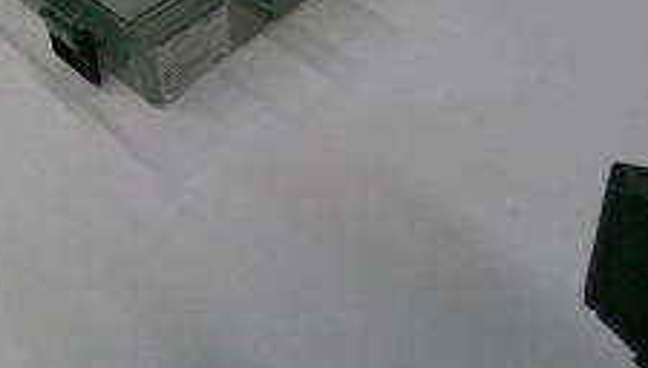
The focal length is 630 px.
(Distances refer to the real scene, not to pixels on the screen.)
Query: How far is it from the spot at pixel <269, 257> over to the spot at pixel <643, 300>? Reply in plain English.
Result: The distance from the spot at pixel <269, 257> to the spot at pixel <643, 300> is 12.6 centimetres.
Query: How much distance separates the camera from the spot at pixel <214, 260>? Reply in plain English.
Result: From where the picture was taken, the spot at pixel <214, 260> is about 19.5 centimetres away.
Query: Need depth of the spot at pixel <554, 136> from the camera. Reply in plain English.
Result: From the lens, the spot at pixel <554, 136> is about 22.9 centimetres away.
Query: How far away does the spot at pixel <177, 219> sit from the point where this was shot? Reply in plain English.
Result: Measured from the camera, the spot at pixel <177, 219> is 20.2 centimetres away.
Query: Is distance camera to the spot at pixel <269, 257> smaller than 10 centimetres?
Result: No
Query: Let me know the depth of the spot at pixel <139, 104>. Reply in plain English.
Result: The spot at pixel <139, 104> sits 22.9 centimetres from the camera.
